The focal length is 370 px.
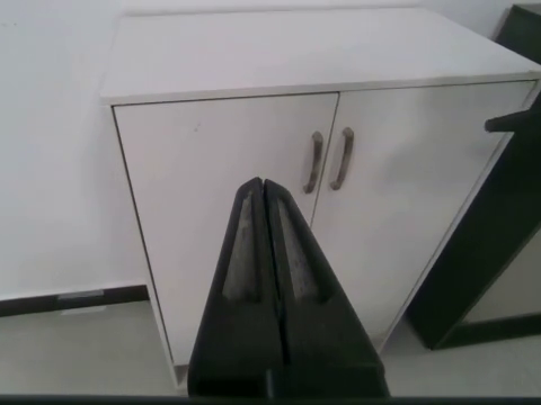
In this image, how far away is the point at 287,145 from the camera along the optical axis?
1.573ft

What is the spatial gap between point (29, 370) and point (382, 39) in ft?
3.59

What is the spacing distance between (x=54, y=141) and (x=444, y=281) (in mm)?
975

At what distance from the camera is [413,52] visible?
52.4cm

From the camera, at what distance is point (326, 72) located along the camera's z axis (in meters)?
0.45

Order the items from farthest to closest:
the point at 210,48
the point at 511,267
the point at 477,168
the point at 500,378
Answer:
the point at 500,378 > the point at 511,267 > the point at 477,168 > the point at 210,48

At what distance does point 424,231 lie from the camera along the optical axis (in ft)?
2.33

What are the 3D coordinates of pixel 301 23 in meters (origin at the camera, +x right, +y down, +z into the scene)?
(0.047, -0.284, 0.585)

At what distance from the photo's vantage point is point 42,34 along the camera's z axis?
0.53 metres

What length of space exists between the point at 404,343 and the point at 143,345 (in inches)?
29.39

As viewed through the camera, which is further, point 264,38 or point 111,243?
point 111,243

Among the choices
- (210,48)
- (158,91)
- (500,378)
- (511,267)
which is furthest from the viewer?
(500,378)

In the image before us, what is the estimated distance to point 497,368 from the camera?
1.08 metres

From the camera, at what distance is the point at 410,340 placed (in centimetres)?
110.3

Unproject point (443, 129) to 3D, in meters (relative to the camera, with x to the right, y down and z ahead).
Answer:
(0.240, -0.102, 0.536)

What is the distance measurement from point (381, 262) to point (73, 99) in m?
0.66

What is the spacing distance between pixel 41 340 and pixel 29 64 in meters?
0.76

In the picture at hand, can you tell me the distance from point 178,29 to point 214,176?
0.766 ft

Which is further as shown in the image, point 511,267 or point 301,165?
point 511,267

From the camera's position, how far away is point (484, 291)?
87.7 cm

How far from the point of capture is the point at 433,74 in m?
0.47

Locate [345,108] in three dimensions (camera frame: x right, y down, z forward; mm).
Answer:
(91, -116, 464)
